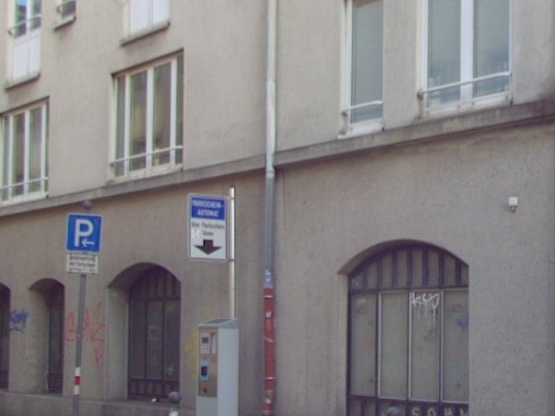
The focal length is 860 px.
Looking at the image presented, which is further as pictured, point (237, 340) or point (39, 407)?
point (39, 407)

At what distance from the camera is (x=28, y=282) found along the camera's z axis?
14047mm

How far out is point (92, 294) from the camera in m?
12.8

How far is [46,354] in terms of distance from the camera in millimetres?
14206

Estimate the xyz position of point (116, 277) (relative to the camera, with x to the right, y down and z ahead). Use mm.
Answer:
(-2259, 971, 12341)

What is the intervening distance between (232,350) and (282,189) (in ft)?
6.26

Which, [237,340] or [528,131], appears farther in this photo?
[237,340]

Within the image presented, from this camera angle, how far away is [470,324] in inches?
328

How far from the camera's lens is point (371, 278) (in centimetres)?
928

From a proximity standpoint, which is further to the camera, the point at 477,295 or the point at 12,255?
the point at 12,255

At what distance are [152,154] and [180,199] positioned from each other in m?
0.88

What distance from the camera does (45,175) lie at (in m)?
14.2

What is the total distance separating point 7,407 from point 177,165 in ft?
17.8

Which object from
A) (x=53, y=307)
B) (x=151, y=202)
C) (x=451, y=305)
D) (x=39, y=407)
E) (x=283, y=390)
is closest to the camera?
(x=451, y=305)

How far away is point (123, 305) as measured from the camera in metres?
12.6

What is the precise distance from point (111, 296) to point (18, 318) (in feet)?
8.25

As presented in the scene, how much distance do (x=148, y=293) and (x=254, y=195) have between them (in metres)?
4.13

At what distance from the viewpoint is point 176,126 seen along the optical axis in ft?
38.8

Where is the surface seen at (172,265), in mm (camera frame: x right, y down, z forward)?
(-1382, 747, 11449)

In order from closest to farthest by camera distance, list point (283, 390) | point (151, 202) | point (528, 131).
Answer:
point (528, 131) → point (283, 390) → point (151, 202)

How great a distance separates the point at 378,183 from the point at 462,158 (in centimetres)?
103

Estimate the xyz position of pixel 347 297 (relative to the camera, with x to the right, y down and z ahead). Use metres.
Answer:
(0.77, 0.95, 9.35)

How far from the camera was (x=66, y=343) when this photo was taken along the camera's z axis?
514 inches
